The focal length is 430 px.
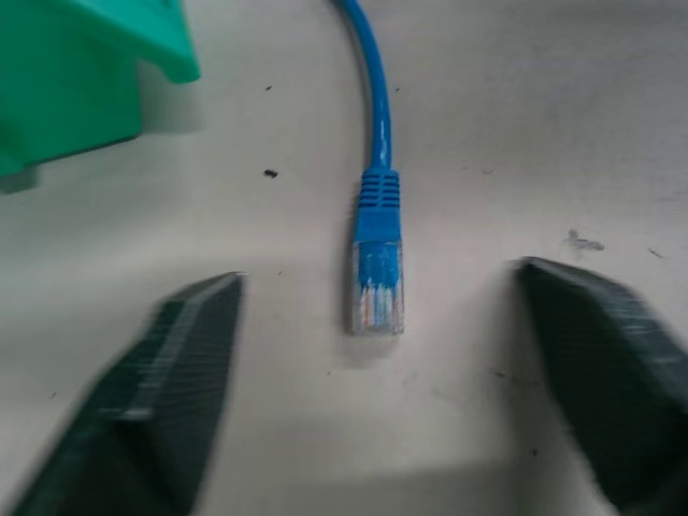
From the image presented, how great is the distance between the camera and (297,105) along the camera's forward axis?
0.395ft

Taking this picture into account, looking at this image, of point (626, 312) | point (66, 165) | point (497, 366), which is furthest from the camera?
point (66, 165)

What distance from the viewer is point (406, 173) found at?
111 millimetres

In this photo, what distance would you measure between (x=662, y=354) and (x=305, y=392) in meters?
0.06

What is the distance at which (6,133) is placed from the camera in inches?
3.99

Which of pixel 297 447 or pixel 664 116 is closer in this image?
pixel 297 447

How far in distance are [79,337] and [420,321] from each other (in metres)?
0.08

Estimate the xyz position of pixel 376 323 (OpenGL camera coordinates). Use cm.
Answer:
(0.7, -1.4, -9.3)

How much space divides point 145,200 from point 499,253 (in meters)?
0.09

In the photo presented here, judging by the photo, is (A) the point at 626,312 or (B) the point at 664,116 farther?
(B) the point at 664,116

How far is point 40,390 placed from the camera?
0.303 feet

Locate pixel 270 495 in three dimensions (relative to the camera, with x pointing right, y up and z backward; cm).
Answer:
(-1.4, -4.6, -8.1)

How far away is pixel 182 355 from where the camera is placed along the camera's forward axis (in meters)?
0.07

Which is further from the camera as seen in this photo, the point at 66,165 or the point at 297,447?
the point at 66,165

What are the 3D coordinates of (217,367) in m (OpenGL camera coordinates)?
(-0.025, -0.022, -0.085)

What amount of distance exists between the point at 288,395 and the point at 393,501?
29 millimetres

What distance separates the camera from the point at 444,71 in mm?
122

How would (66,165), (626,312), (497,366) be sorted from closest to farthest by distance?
(626,312), (497,366), (66,165)

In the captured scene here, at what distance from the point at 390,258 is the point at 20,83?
0.289ft

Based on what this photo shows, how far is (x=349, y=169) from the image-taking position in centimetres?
11.1

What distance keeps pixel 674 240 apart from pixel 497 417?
0.198 feet

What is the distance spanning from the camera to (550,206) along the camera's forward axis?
0.341 ft

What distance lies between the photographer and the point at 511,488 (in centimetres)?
8.2
